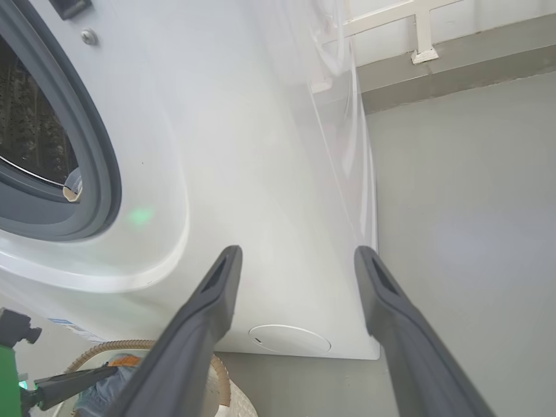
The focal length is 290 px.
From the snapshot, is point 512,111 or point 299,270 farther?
point 512,111

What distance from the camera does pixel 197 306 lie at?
0.079 m

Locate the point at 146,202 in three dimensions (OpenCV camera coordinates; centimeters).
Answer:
(-10.3, -0.5, 22.8)

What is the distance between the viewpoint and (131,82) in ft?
0.504

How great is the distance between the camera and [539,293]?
32.6 cm

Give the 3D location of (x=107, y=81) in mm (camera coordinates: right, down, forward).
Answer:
(-94, -70, 159)

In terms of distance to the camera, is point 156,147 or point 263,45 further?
point 156,147

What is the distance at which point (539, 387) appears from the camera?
0.879 feet

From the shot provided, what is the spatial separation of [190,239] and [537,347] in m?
0.379

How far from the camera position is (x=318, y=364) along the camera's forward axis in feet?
1.217

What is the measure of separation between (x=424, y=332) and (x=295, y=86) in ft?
0.376

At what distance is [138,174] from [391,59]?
844mm

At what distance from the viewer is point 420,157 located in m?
0.578

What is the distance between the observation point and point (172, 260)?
0.825 ft

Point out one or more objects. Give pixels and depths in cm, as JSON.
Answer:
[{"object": "big white front-loading washing machine", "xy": [242, 172], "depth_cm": 15.6}]

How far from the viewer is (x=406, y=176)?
1.829 feet

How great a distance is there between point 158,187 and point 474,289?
1.296ft

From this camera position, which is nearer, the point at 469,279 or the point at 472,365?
the point at 472,365
